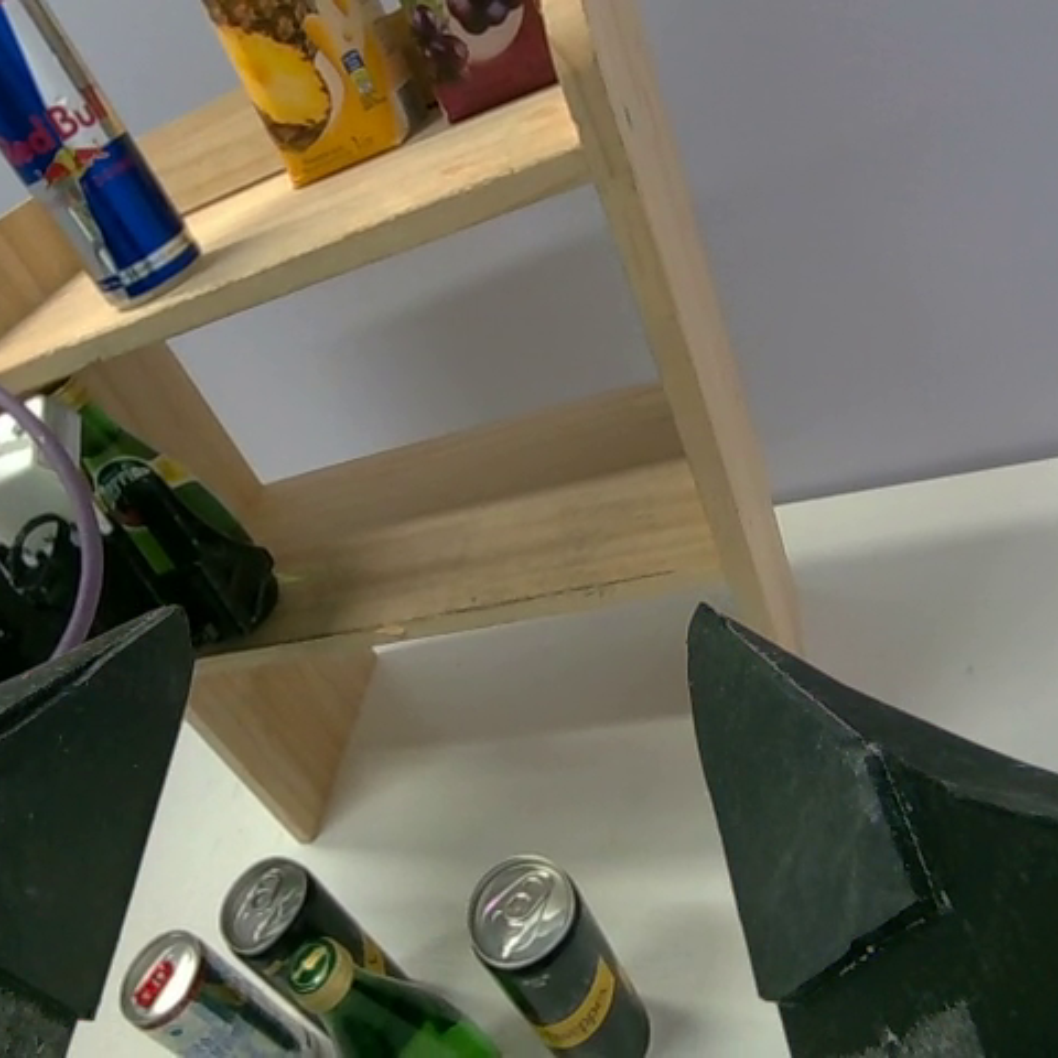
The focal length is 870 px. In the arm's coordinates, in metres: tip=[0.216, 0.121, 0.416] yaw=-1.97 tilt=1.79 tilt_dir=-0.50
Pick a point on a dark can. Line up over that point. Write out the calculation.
Dark can: at (538, 942)
Where the gripper would land: below the image
Error right in the image ≈ -0.081 m
Error up in the image ≈ 0.094 m
Image right, in the arm's axes = (cos(yaw), sin(yaw)) = (cos(-1.97), sin(-1.97)) = (-0.389, -0.921)
Image up, in the arm's axes = (-sin(yaw), cos(yaw)) = (0.921, -0.389)
Move = error right × image right + error up × image up = -0.081 × (-0.389, -0.921) + 0.094 × (0.921, -0.389) = (0.118, 0.038) m
Target = tip + move = (0.216, 0.121) + (0.118, 0.038) = (0.334, 0.159) m
Distance to move = √(0.118² + 0.038²) = 0.124 m
Lined up before the move (within 0.02 m)? 0.124 ≥ 0.02, so no
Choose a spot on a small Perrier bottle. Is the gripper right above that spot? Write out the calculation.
Small Perrier bottle: at (375, 1015)
Where the gripper would land: below the image
Error right in the image ≈ -0.161 m
Error up in the image ≈ 0.076 m
Image right, in the arm's axes = (cos(yaw), sin(yaw)) = (cos(-1.97), sin(-1.97)) = (-0.389, -0.921)
Image up, in the arm's axes = (-sin(yaw), cos(yaw)) = (0.921, -0.389)
Move = error right × image right + error up × image up = -0.161 × (-0.389, -0.921) + 0.076 × (0.921, -0.389) = (0.133, 0.119) m
Target = tip + move = (0.216, 0.121) + (0.133, 0.119) = (0.349, 0.240) m
Distance to move = √(0.133² + 0.119²) = 0.178 m
Lined up (within 0.02 m)? 0.178 ≥ 0.02, so no
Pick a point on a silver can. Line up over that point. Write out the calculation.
Silver can: at (179, 997)
Where the gripper would land: below the image
Error right in the image ≈ -0.291 m
Error up in the image ≈ 0.113 m
Image right, in the arm's axes = (cos(yaw), sin(yaw)) = (cos(-1.97), sin(-1.97)) = (-0.389, -0.921)
Image up, in the arm's axes = (-sin(yaw), cos(yaw)) = (0.921, -0.389)
Move = error right × image right + error up × image up = -0.291 × (-0.389, -0.921) + 0.113 × (0.921, -0.389) = (0.217, 0.224) m
Target = tip + move = (0.216, 0.121) + (0.217, 0.224) = (0.433, 0.345) m
Distance to move = √(0.217² + 0.224²) = 0.312 m
Lined up before the move (within 0.02 m)? 0.312 ≥ 0.02, so no
